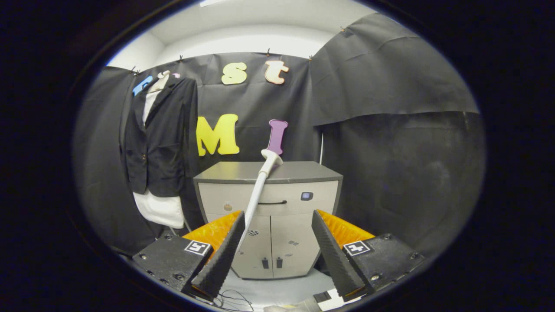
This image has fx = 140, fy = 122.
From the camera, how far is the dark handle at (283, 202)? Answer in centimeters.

Somewhere near 43.1 cm.

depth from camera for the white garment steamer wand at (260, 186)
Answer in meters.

Looks like 0.376 m.

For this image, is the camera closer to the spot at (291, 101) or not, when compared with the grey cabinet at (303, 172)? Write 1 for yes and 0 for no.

0

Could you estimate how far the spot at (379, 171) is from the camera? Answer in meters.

It's about 0.491 m away.

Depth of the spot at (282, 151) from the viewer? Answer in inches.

Depth: 40.3 in.

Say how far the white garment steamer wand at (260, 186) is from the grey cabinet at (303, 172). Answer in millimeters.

Around 192 mm.

